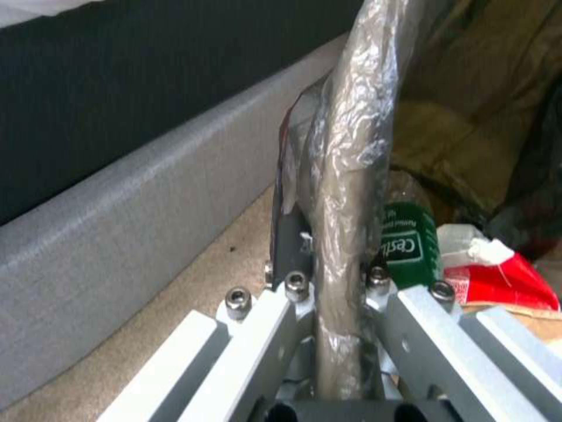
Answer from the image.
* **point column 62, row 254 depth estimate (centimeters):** 31.6
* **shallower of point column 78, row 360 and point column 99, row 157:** point column 99, row 157
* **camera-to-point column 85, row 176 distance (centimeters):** 32.0
